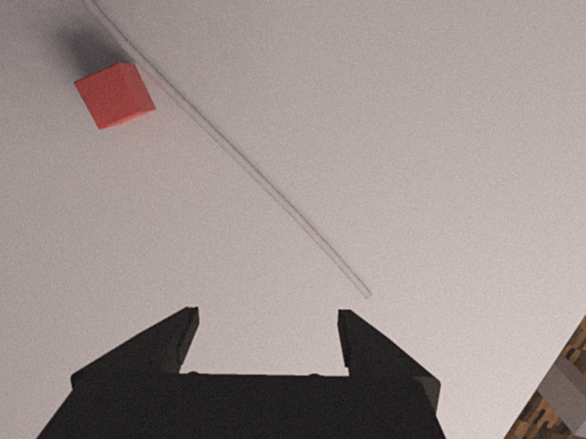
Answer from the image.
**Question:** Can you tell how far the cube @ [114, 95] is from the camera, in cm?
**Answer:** Roughly 24.7 cm.

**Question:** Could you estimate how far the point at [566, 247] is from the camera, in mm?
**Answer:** Roughly 325 mm.

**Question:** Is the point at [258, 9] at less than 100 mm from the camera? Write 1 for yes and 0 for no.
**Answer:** 0

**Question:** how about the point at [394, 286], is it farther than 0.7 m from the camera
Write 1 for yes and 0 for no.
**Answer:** 0

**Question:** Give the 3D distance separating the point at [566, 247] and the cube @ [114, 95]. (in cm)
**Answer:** Roughly 36.4 cm.

